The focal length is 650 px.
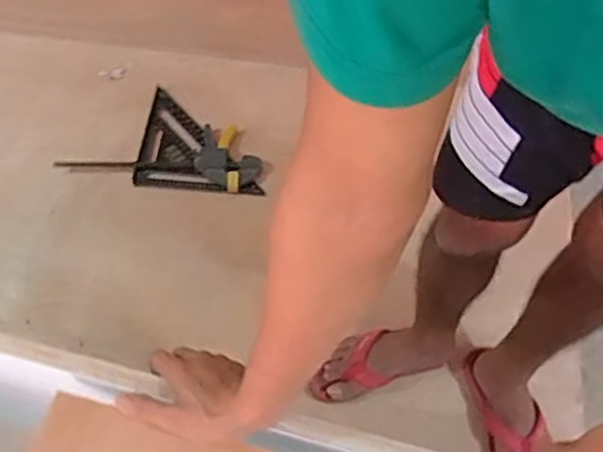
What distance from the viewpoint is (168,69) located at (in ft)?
5.440

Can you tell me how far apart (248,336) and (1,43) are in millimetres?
1070

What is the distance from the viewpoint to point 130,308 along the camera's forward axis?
1.318m

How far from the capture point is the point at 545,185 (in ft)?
2.494

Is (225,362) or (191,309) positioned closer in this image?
(225,362)

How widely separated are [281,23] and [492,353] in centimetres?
92.0

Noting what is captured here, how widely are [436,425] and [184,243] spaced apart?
61.2 cm

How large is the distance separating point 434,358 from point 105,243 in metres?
0.715

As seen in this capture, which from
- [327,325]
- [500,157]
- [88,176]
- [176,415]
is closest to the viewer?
[327,325]

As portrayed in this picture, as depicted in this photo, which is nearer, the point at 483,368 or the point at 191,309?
the point at 483,368

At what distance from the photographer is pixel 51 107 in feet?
5.373

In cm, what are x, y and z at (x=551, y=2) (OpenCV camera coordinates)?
(11.1, -10.0, 30.4)

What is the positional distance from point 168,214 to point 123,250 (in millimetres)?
129

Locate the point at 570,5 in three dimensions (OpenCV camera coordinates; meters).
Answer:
(0.116, -0.097, 0.296)

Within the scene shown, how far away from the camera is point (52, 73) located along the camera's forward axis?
1.656 m

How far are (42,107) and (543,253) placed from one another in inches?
48.25

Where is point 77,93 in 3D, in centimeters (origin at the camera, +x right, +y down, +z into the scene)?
(-58.7, -34.6, 164.9)

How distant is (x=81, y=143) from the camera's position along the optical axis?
1.628 m

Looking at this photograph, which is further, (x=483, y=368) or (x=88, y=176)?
(x=88, y=176)

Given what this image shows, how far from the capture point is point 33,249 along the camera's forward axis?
1.368 metres

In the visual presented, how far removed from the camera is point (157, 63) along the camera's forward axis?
1.659 meters

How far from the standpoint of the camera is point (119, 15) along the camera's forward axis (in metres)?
1.612

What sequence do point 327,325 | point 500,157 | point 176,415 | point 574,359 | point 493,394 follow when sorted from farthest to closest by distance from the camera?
point 574,359
point 493,394
point 500,157
point 176,415
point 327,325
